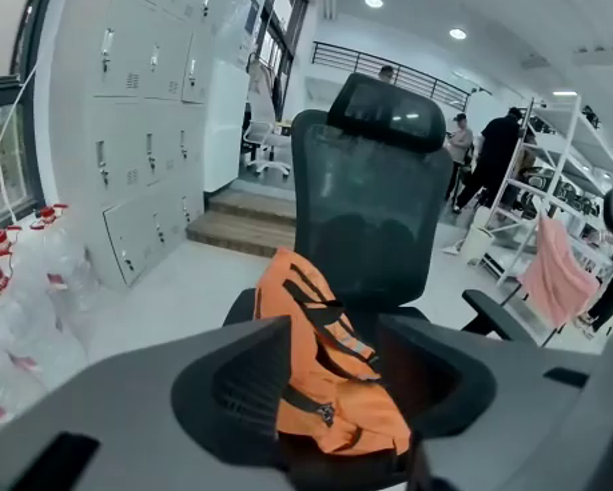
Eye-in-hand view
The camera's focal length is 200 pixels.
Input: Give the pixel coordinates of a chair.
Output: (374, 206)
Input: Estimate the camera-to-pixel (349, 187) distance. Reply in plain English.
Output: I'd estimate 0.52 m.
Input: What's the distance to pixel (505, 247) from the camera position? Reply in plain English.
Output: I'd estimate 1.83 m.
